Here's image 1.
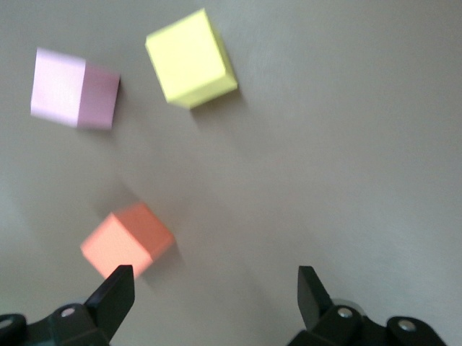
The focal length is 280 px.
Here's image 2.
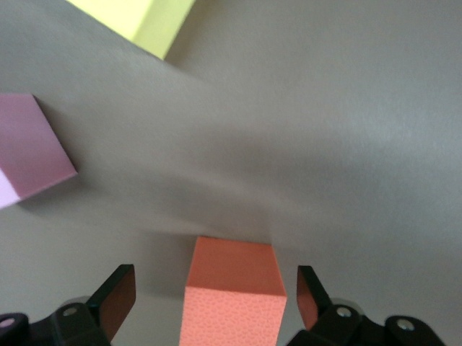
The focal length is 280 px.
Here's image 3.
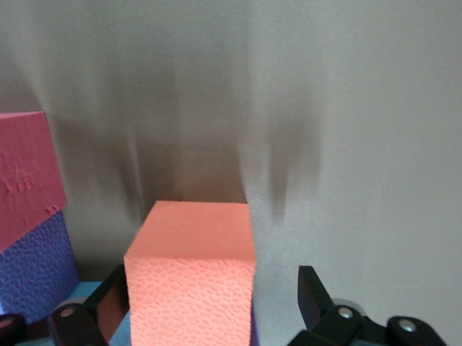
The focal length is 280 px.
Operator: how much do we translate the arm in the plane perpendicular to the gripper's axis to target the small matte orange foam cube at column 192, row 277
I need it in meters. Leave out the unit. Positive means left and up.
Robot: [0.01, 0.02]
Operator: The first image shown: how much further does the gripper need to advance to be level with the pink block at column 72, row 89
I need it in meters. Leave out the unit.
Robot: 0.13
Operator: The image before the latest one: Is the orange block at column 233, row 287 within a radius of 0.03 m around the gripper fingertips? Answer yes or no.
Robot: yes
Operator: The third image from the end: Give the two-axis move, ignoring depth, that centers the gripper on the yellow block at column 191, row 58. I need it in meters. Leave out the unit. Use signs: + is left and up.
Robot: [0.03, 0.16]
